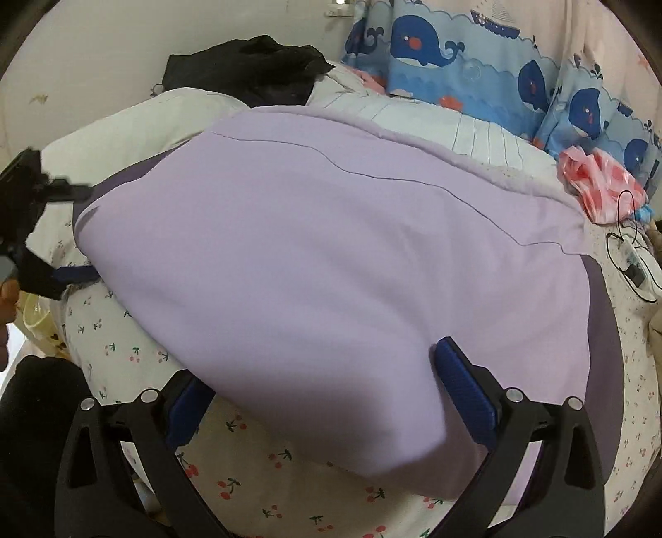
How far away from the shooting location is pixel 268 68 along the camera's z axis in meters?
0.563

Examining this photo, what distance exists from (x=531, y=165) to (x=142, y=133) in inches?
38.38

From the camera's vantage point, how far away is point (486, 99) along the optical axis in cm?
67.3

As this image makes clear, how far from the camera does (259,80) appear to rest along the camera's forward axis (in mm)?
602

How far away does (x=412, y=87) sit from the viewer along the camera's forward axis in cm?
77.1

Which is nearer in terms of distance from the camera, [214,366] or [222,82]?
[214,366]

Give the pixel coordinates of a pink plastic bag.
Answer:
(596, 186)

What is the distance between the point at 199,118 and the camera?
18.86 inches

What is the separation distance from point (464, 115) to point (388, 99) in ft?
0.959

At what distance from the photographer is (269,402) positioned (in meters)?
0.099

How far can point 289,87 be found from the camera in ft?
2.124

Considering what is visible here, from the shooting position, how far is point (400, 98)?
0.806 meters

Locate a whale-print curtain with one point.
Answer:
(476, 62)

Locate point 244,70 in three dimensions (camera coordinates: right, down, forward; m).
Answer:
(-0.245, -0.576, 0.543)

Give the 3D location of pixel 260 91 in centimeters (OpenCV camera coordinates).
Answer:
(-20.7, -54.1, 61.6)

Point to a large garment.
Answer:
(331, 257)

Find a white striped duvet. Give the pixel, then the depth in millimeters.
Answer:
(455, 124), 632 millimeters

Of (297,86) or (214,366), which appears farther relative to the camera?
(297,86)

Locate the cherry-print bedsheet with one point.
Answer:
[257, 468]

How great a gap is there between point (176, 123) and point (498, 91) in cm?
106.7

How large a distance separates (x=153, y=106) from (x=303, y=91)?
46.4 centimetres
